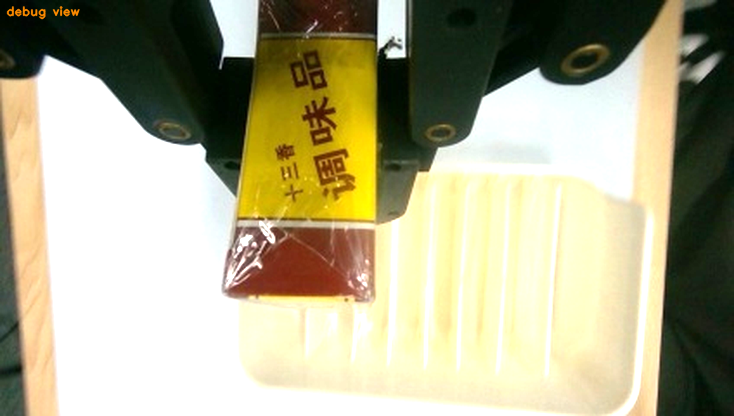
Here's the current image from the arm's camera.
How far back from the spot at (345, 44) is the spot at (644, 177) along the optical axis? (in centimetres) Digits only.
21.2
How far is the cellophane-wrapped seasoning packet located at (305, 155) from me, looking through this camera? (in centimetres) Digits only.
7.0
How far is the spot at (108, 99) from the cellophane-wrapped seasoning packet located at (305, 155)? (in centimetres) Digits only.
34.7
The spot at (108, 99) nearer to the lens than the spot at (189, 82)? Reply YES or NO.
NO
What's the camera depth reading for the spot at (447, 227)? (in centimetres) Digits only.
29.6
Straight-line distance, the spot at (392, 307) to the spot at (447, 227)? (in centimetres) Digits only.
7.7
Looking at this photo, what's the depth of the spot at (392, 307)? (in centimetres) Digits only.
30.1
